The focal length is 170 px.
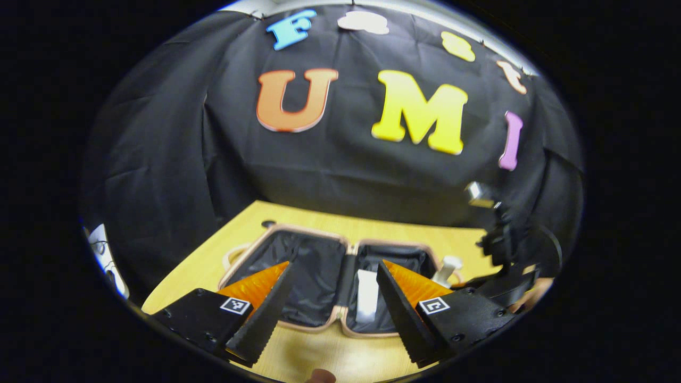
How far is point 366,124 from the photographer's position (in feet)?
1.62

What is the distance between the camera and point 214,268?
270 mm

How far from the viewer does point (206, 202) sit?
556 mm

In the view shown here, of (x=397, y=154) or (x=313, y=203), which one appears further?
(x=313, y=203)

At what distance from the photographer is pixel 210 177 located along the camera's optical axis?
0.57 metres

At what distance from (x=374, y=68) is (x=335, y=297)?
28.32 inches

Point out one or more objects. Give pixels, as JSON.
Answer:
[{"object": "white tube", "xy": [367, 297]}, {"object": "suitcase", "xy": [311, 323]}]

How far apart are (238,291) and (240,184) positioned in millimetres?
662

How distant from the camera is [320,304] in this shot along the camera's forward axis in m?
0.23

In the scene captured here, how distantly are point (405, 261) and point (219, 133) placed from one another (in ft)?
2.70

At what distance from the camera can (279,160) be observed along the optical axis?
1.860ft

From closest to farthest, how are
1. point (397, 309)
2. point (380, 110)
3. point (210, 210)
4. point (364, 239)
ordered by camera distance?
point (397, 309) < point (364, 239) < point (380, 110) < point (210, 210)

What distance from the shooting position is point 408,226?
0.60 m

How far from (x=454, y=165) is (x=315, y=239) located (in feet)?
1.75

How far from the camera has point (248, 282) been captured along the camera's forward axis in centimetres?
9.1

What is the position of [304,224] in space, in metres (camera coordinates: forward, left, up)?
(0.537, 0.116, -0.115)

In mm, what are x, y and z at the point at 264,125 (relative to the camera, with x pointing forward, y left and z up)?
(525, 275, 283)

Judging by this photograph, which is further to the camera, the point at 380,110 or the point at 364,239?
the point at 380,110
